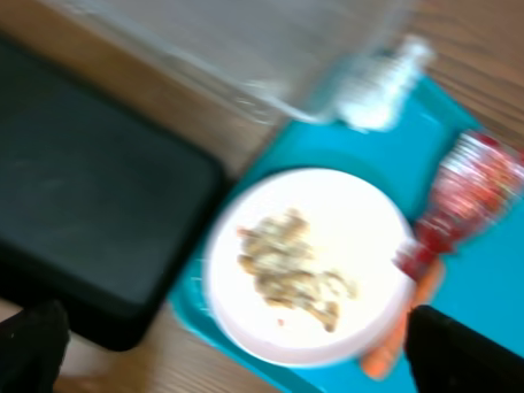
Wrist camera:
In a horizontally flipped, selfie-style version of this photo, is the black tray at (36, 191) on the right or left? right
Is it true that the red wrapper is anywhere but the right half of the image? no
